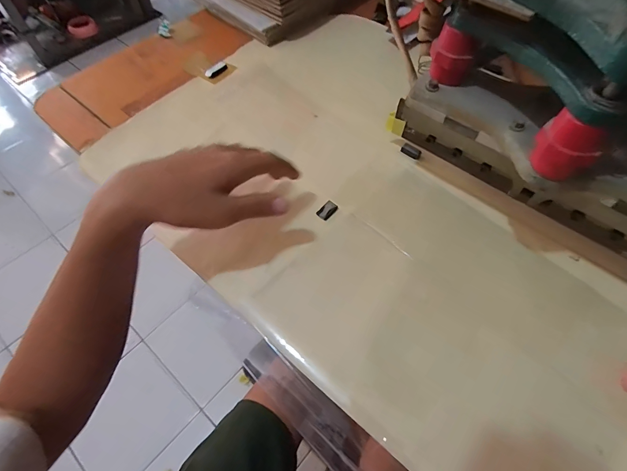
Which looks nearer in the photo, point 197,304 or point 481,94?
point 481,94

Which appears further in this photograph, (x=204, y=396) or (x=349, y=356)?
(x=204, y=396)

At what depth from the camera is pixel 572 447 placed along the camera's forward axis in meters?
0.269

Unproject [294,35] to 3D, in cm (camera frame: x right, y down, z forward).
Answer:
(-3.2, -32.5, 56.5)

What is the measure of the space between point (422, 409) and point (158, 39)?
0.670m

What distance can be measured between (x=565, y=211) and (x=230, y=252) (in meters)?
0.313

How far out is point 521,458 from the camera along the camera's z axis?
0.278 m

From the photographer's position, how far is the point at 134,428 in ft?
3.274

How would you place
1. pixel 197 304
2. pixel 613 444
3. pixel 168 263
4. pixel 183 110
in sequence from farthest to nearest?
pixel 197 304 > pixel 168 263 > pixel 183 110 > pixel 613 444

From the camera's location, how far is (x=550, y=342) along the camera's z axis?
1.026 ft

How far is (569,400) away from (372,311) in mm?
179

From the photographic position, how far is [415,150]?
420 millimetres

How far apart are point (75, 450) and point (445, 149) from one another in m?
1.154

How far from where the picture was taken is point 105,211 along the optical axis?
9.61 inches

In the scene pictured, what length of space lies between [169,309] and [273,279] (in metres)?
0.754

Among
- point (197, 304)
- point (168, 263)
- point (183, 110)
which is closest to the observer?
point (183, 110)

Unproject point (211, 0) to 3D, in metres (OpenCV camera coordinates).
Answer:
(-0.178, -0.409, 0.605)

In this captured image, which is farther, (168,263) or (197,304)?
(197,304)

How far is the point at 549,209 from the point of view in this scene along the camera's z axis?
1.022 feet

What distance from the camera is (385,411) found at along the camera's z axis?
33.7 centimetres

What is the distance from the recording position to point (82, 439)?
36.55 inches

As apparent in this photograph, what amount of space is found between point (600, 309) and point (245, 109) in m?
0.458

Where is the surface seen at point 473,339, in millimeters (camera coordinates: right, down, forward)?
(156, 101, 338)
